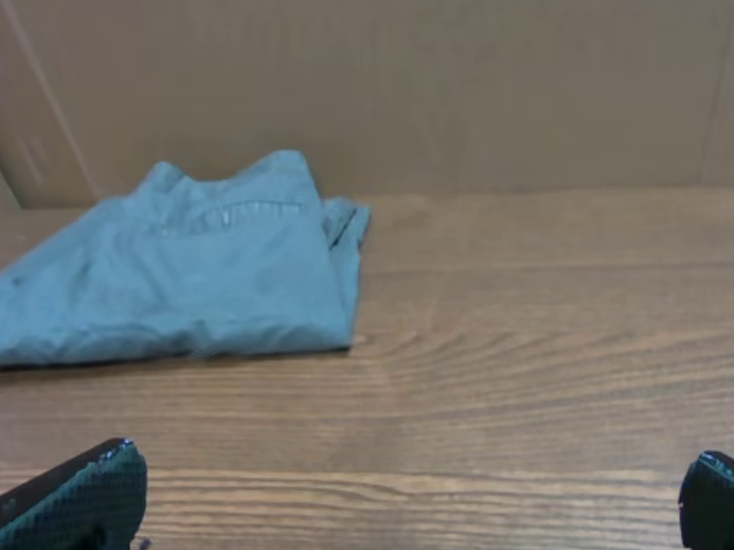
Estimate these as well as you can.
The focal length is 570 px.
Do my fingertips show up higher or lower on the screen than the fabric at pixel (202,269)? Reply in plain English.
In the frame, the fingertips appear lower than the fabric at pixel (202,269).

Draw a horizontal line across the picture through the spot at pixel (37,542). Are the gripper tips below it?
No.

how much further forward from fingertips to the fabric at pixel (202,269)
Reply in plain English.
To be level with the fabric at pixel (202,269), the gripper must still advance 323 millimetres.

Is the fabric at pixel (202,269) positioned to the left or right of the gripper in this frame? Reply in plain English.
The fabric at pixel (202,269) is positioned to the gripper's left.

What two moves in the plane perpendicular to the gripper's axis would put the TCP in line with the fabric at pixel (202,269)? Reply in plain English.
The alignment correction needed for the fabric at pixel (202,269) in gripper coordinates is 165 millimetres left and 119 millimetres down.

